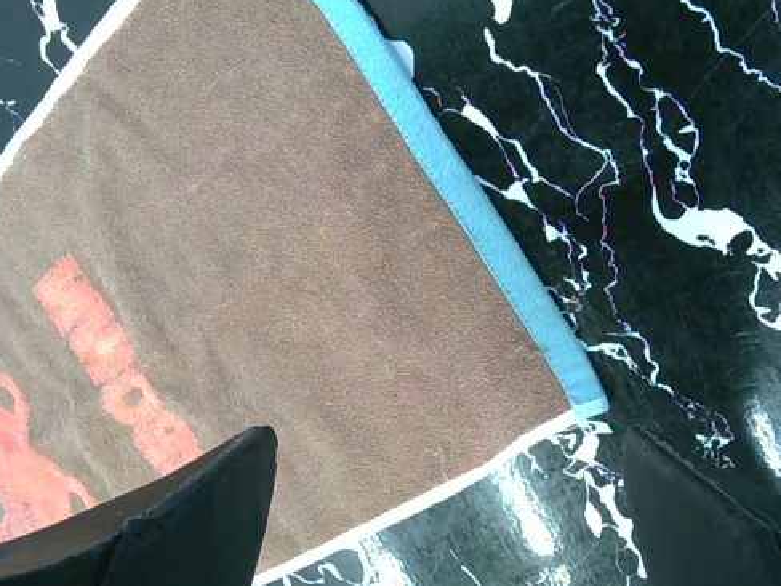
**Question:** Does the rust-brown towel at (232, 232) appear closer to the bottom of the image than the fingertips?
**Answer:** No.

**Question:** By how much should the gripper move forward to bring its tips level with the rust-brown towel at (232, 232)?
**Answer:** Looks like 14.6 cm.

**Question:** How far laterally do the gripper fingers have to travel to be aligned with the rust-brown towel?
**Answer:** Close to 9.8 cm to the left.

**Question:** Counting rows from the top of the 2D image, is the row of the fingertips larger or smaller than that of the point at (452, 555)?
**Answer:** The row number is smaller for the fingertips.

